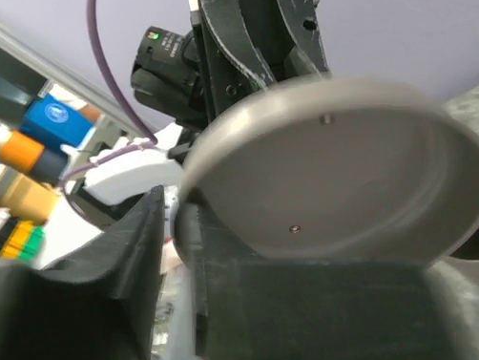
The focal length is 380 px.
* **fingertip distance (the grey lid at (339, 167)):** 3 in
